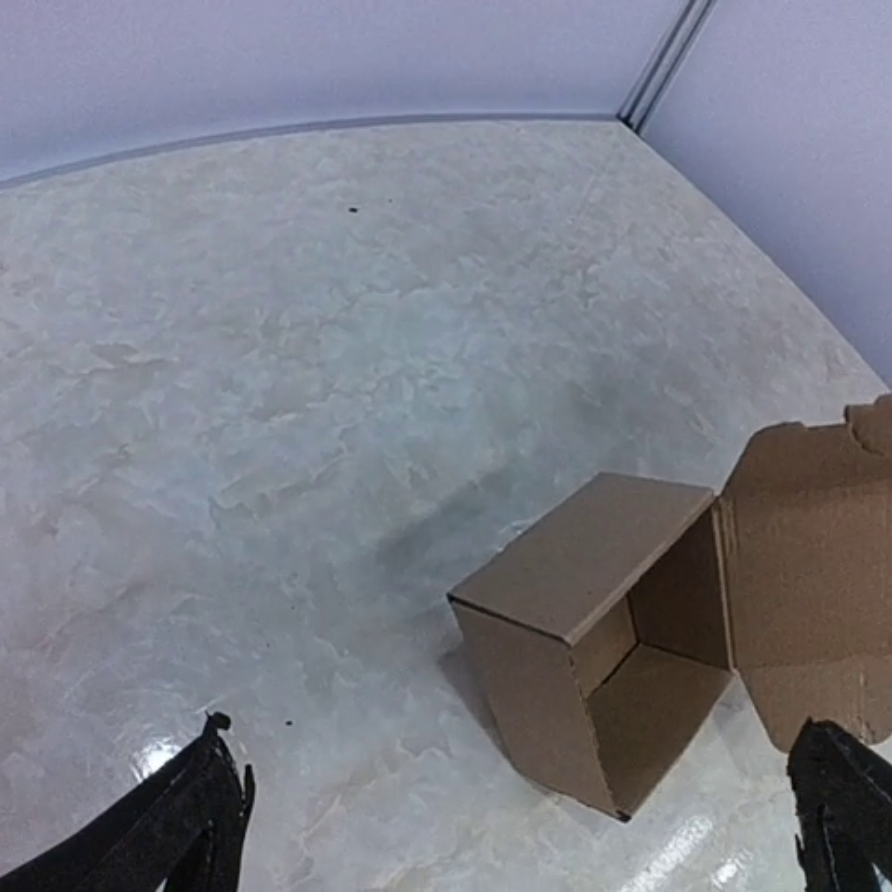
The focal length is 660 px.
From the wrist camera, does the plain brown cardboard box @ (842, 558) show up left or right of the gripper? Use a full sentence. To center on the plain brown cardboard box @ (842, 558), the arm must translate right.
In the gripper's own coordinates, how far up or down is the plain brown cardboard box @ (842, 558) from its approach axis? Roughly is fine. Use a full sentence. The gripper's vertical error to the plain brown cardboard box @ (842, 558), expressed in its own frame, is 7 centimeters down.
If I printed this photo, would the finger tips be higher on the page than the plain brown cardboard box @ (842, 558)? No.
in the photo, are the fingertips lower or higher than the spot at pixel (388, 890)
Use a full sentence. The fingertips are higher in the photo.
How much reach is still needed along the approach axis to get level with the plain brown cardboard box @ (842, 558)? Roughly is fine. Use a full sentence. To be level with the plain brown cardboard box @ (842, 558), the gripper must still advance 14 centimeters.
